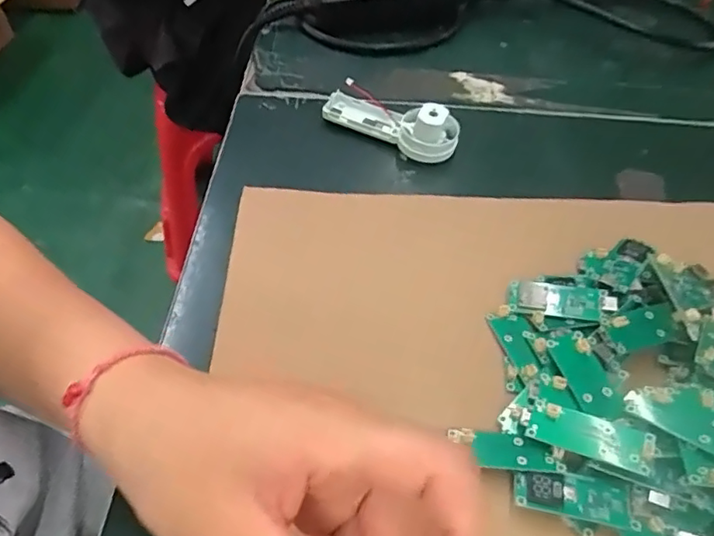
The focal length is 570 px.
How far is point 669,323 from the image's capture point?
0.967 ft

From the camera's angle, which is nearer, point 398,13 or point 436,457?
point 436,457

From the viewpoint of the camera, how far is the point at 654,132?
0.416 meters

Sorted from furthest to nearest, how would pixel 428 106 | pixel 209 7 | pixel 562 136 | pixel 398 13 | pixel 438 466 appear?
1. pixel 209 7
2. pixel 398 13
3. pixel 562 136
4. pixel 428 106
5. pixel 438 466

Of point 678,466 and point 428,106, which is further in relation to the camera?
point 428,106

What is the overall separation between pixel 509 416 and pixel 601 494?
46 mm

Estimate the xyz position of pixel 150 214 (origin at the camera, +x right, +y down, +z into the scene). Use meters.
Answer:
(-0.469, -0.120, 1.265)

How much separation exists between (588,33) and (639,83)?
0.056 meters

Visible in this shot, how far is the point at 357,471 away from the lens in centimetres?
15.5

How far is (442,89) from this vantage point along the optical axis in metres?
0.423

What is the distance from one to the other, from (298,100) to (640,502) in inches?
12.40

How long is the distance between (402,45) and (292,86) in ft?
0.305

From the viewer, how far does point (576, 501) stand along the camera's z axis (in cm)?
24.4

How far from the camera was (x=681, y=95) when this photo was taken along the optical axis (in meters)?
0.458

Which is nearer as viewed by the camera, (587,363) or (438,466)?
(438,466)

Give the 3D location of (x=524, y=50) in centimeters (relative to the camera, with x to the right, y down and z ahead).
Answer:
(13.3, -17.4, 47.1)

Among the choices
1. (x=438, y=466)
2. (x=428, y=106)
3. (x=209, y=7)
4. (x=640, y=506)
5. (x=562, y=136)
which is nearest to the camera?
(x=438, y=466)

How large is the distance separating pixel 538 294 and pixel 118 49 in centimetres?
77.5

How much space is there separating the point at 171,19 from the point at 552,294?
0.635 meters

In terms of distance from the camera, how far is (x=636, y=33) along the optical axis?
0.467m

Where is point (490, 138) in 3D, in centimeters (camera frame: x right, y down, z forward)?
(9.4, -9.2, 41.6)

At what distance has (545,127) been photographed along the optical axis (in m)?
0.419

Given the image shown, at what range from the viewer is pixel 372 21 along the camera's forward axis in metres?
0.447
